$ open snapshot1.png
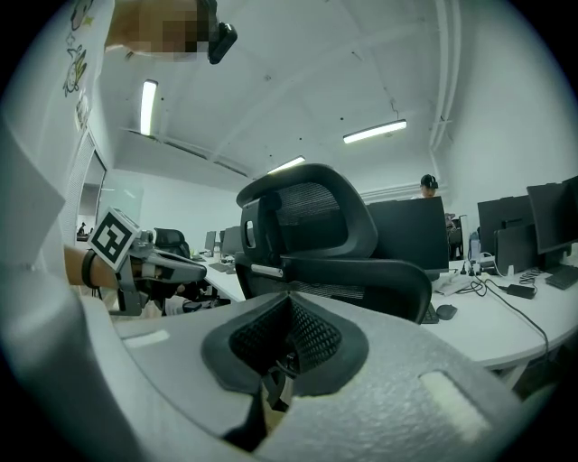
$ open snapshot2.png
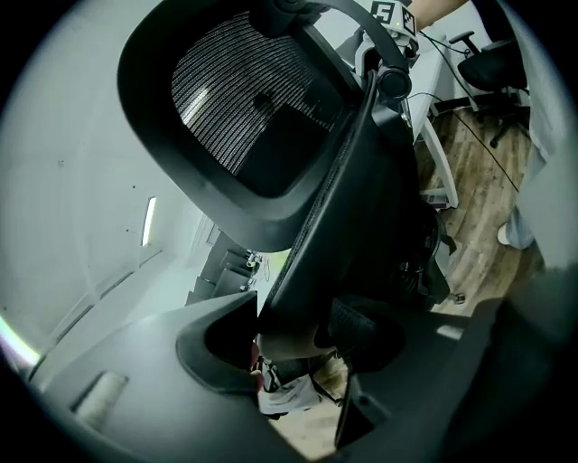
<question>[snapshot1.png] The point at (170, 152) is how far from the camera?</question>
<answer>Approximately 2.33 m</answer>
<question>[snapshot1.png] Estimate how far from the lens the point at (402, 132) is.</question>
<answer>Approximately 2.03 m</answer>
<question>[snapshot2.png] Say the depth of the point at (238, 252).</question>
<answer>Approximately 1.22 m</answer>
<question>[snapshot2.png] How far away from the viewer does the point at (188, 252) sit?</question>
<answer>Approximately 3.41 m</answer>
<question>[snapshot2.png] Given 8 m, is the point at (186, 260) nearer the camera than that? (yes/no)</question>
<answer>Yes</answer>
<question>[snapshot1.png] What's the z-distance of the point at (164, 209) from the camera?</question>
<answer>Approximately 2.23 m</answer>
